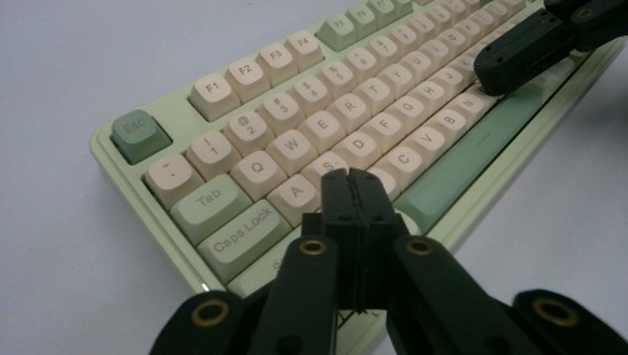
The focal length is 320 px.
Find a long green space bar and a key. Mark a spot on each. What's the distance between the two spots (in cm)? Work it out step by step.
Long green space bar: pixel (473, 139), depth ≈ 15.6 cm
Key: pixel (301, 194), depth ≈ 13.0 cm
Gap across the image ≈ 8.7 cm
Depth gap = 15.6 - 13.0 = 2.6 cm
Straight-line distance = sqrt(gap across the image^2 + depth gap^2) = sqrt(8.7^2 + 2.6^2) = 9.1 cm
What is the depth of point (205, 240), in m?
0.120
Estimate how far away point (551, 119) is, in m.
0.179
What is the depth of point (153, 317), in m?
0.129
